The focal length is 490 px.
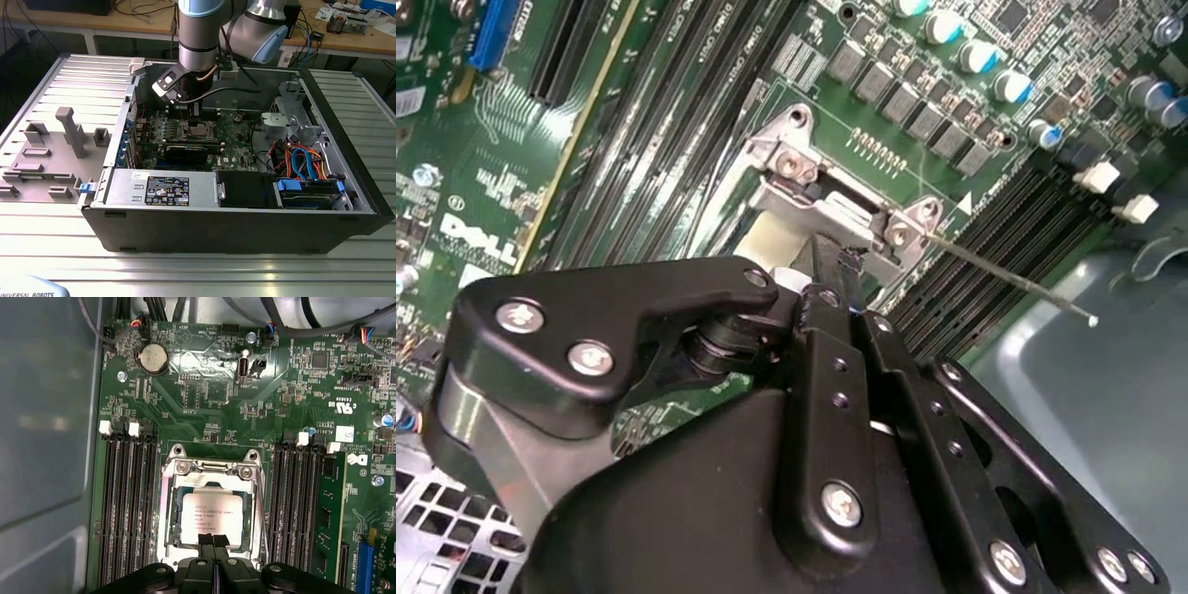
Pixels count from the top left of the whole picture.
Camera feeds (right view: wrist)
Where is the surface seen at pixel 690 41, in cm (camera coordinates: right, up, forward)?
(-2.9, 7.4, 14.2)

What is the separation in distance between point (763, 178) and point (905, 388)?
0.09 metres

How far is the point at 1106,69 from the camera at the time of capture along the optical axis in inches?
5.88

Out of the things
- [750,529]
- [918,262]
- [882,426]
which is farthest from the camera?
[918,262]

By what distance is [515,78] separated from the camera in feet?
0.48

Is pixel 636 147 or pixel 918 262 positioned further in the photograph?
pixel 918 262

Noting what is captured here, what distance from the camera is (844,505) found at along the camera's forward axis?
0.207 feet

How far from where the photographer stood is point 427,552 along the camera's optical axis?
22.7 cm

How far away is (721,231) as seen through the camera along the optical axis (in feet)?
0.57

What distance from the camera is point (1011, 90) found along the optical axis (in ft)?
0.47

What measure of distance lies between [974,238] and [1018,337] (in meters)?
0.05

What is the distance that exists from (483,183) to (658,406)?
11.2 cm

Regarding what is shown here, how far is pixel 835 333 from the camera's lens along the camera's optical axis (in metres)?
0.11

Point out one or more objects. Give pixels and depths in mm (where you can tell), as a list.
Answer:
- matte black housing [706, 495]: 63 mm
- thin wire lever [1017, 282]

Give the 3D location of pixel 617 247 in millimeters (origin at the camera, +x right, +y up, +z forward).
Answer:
(-62, 17, 174)

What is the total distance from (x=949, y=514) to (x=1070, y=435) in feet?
0.38

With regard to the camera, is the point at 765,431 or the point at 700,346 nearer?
the point at 765,431

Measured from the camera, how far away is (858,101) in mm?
152
